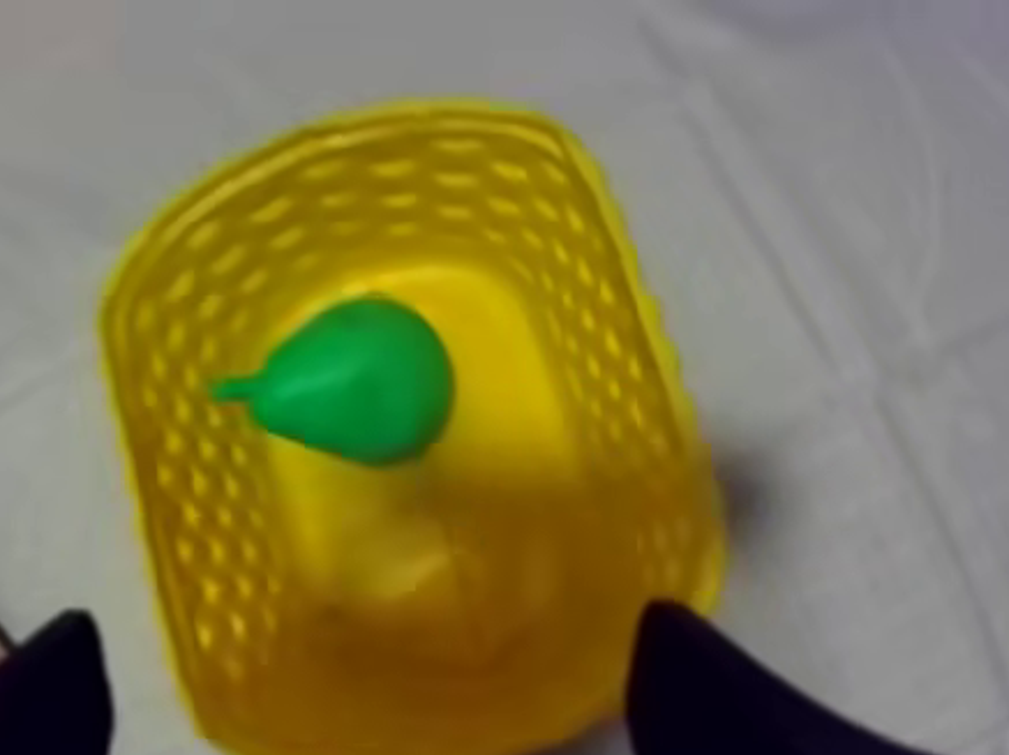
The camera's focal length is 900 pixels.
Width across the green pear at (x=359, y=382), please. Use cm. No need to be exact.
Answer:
Approximately 7 cm.
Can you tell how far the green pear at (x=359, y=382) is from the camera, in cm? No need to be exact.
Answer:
Approximately 34 cm.
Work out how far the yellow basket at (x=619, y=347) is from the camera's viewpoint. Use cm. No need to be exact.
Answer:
Approximately 31 cm.
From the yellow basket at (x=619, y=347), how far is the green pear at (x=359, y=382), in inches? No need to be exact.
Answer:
Approximately 4 in.
